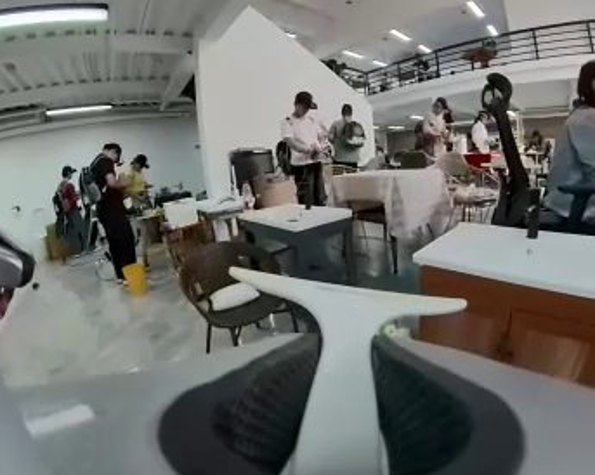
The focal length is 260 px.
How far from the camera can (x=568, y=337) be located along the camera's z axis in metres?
0.43

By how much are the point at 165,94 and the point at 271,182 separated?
314.7cm

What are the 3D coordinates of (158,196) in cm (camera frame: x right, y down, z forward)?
(-240.8, -65.1, 436.8)

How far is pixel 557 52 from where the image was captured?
3030 millimetres

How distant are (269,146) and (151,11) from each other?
230.0 centimetres

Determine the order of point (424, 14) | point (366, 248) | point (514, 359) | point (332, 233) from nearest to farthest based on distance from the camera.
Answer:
point (514, 359), point (332, 233), point (366, 248), point (424, 14)

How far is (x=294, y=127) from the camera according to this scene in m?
2.69

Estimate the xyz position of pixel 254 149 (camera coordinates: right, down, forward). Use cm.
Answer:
(-60.4, -115.8, 342.1)

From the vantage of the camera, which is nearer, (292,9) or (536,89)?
(536,89)

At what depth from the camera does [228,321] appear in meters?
1.32

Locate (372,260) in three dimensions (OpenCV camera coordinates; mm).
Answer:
(580, 192, 2008)

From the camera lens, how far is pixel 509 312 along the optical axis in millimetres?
562

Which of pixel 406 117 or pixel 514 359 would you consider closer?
pixel 514 359

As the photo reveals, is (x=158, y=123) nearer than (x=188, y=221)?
No

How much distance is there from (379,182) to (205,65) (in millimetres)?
2706

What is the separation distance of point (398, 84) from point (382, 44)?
1458mm

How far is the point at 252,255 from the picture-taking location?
1644 mm

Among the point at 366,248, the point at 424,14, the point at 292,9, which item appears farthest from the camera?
the point at 292,9

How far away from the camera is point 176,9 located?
2181mm

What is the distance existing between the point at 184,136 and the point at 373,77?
562.9cm

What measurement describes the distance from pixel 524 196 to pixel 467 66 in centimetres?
668.6

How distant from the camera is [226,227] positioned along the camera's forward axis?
3.04 metres

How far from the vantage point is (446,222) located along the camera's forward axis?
72.49 inches
